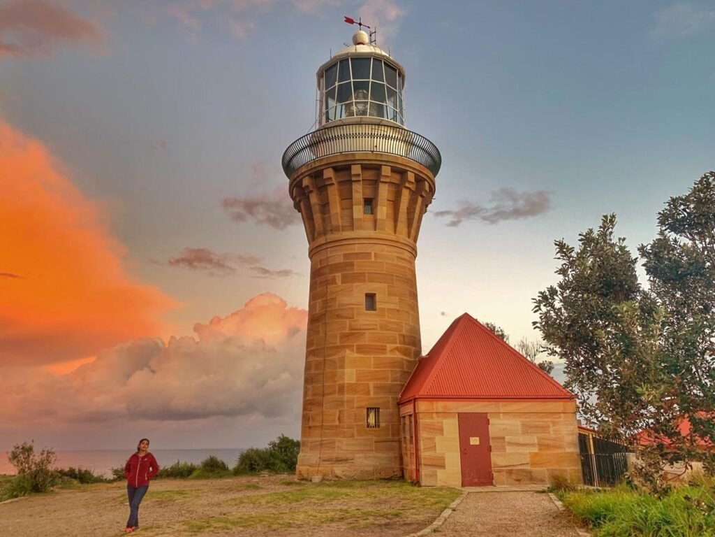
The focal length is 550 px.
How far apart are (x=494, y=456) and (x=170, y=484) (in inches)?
561

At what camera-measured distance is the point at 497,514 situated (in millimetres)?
12883

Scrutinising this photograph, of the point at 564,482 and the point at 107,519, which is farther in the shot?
the point at 564,482

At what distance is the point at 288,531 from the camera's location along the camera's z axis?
11.4 metres

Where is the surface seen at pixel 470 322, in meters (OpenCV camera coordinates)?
(4.78, 2.29, 23.19)

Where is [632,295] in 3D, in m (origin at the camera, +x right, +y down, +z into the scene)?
(7.16, 0.70, 14.22)

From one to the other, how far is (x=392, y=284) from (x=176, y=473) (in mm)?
16145

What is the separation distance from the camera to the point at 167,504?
16.4 meters

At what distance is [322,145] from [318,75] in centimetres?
534

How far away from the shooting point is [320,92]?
27.7 metres

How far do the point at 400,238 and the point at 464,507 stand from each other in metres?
13.3

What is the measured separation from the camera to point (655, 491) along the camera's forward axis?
38.9 feet

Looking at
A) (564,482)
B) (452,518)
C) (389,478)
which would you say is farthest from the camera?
(389,478)

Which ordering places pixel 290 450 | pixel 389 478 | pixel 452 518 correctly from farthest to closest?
1. pixel 290 450
2. pixel 389 478
3. pixel 452 518

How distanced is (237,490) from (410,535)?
1115 cm

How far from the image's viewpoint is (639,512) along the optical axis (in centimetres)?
987

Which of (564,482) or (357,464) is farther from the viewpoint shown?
(357,464)

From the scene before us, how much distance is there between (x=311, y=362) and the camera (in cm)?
2398

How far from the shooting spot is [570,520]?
1168 cm

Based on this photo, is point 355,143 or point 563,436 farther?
point 355,143

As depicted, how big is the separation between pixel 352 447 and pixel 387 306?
601 centimetres

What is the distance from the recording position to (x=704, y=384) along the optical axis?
1230cm

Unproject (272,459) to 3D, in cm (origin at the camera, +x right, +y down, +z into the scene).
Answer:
(-464, 1041, 2991)
